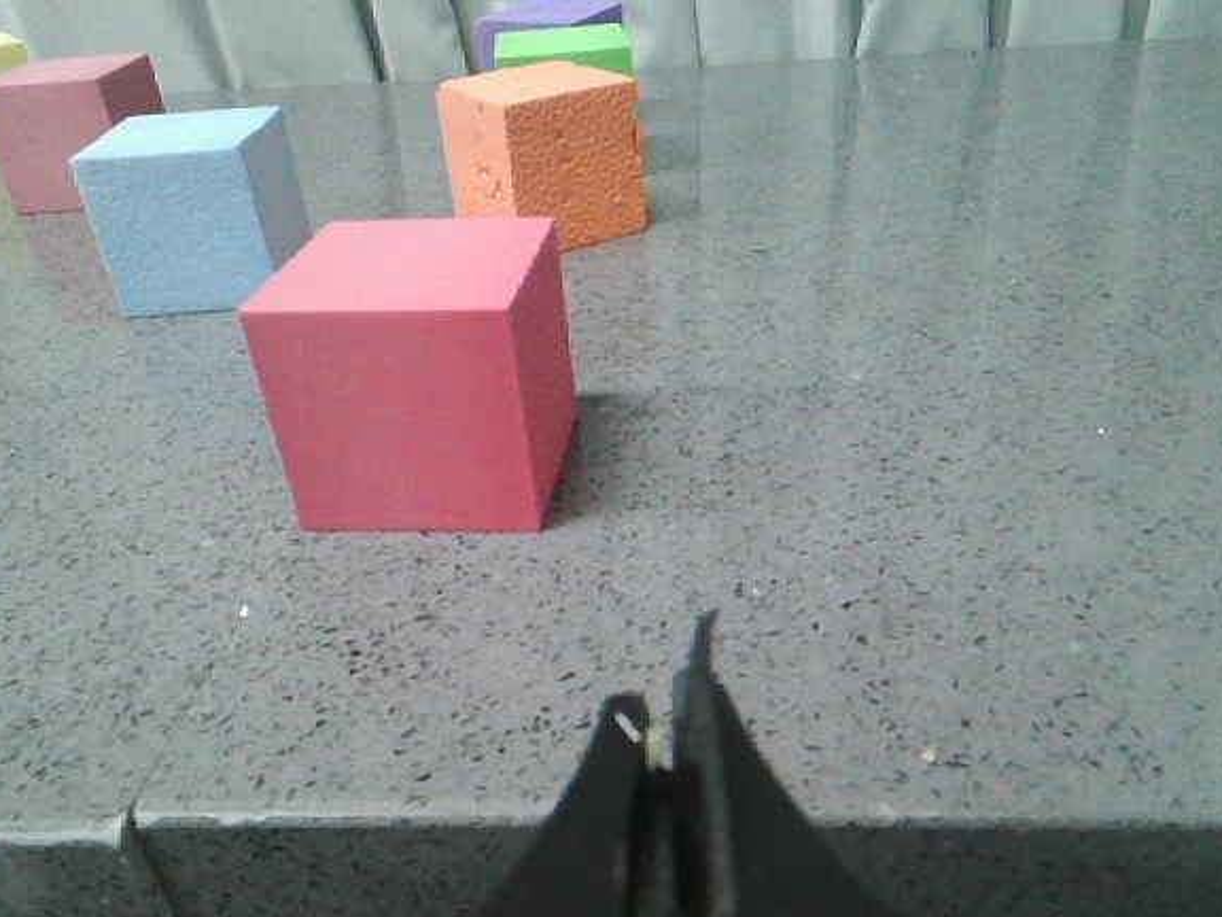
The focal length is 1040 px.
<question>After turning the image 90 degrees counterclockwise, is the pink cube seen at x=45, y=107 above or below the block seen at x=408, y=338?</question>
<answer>below</answer>
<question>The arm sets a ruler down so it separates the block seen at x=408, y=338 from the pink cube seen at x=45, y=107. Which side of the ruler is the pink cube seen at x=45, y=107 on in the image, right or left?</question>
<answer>left</answer>
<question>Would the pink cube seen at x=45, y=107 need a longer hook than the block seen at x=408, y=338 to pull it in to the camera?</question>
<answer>yes</answer>
